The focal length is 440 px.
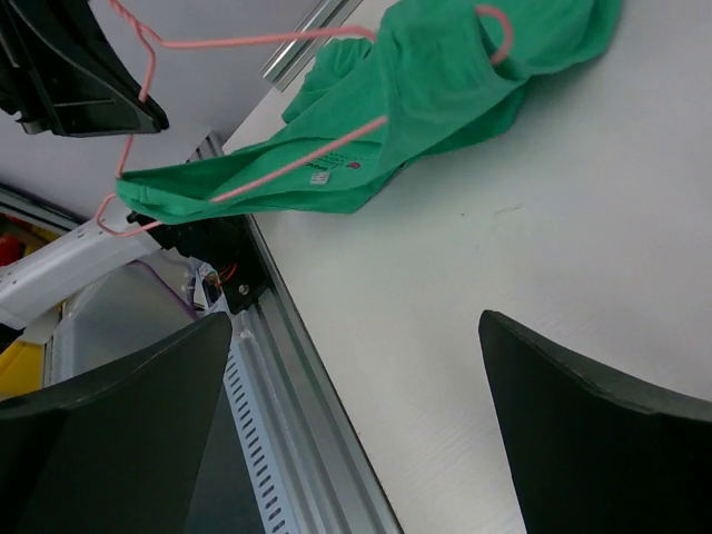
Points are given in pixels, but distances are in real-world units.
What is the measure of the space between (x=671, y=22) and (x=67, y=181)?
0.852 meters

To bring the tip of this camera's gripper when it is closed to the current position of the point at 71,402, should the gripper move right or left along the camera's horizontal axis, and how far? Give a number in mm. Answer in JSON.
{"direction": "left", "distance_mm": 48}

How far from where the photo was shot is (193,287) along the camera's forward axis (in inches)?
24.92

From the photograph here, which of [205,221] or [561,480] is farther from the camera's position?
[205,221]

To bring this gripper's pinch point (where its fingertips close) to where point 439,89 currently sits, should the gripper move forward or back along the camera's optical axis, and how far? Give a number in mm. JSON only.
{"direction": "forward", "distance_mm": 133}

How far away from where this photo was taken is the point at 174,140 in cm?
77.1

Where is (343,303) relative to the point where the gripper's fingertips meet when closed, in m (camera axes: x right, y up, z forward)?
(-0.013, -0.014, 0.302)

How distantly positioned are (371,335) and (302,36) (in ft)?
1.581

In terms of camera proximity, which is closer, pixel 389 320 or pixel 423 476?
pixel 423 476

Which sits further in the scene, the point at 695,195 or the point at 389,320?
the point at 389,320

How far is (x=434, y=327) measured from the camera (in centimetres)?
37.9

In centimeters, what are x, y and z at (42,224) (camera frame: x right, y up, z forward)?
(-53.5, 8.3, 73.1)

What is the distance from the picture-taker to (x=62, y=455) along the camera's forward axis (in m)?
0.067

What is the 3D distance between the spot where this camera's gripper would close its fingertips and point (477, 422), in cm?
22.3

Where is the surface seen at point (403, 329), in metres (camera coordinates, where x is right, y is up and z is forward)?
(0.042, -0.052, 0.397)

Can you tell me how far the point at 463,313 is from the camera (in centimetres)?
36.7

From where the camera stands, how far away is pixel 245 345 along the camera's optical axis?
1.698ft

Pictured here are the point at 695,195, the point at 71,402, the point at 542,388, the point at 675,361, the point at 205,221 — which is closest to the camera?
the point at 71,402

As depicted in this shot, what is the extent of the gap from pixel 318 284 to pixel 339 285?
0.102 feet

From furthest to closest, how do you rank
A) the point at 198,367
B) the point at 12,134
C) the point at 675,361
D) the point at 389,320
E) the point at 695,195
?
the point at 12,134
the point at 389,320
the point at 695,195
the point at 675,361
the point at 198,367

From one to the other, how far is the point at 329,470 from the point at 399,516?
7.8 centimetres

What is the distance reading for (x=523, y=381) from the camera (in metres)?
0.113

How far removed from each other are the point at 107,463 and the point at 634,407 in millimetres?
93

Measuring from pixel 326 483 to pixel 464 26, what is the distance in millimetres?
369

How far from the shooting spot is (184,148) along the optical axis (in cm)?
78.9

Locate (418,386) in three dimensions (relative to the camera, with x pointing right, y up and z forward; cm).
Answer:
(5.2, -9.6, 36.7)

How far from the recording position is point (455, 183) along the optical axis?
42.3 centimetres
